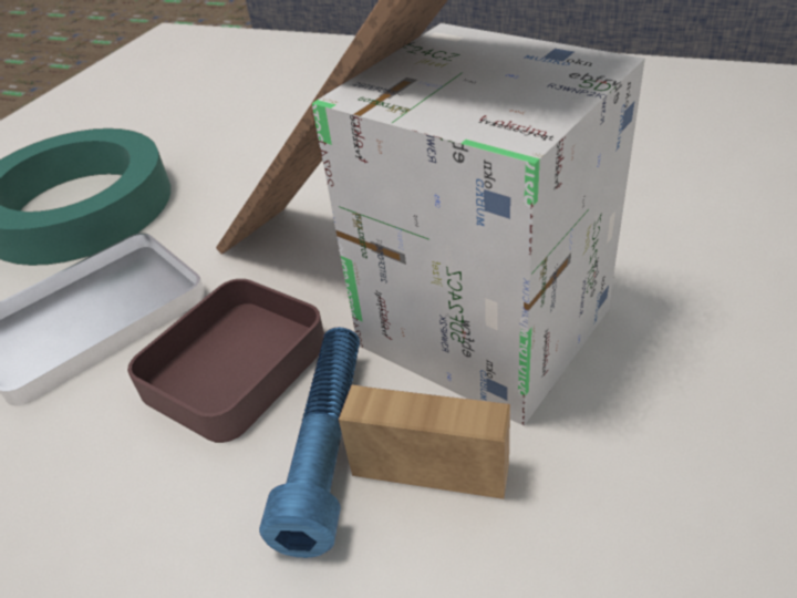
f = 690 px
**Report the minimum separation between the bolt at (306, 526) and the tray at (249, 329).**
6 millimeters

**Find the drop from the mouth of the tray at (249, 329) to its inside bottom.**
15 millimeters

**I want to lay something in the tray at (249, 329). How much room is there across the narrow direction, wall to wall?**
54 millimeters

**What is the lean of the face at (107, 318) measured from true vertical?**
90°

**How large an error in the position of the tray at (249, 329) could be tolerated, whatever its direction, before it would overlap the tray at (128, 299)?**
17 millimeters

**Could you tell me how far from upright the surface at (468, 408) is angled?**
90°

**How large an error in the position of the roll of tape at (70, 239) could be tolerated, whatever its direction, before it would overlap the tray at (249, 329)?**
96 millimeters

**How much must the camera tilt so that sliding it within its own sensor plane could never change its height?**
49°

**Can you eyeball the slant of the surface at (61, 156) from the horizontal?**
90°

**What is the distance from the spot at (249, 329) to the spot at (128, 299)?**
71 millimeters

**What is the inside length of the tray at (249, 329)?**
67 millimeters

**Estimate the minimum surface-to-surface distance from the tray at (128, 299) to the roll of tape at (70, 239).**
13 millimeters

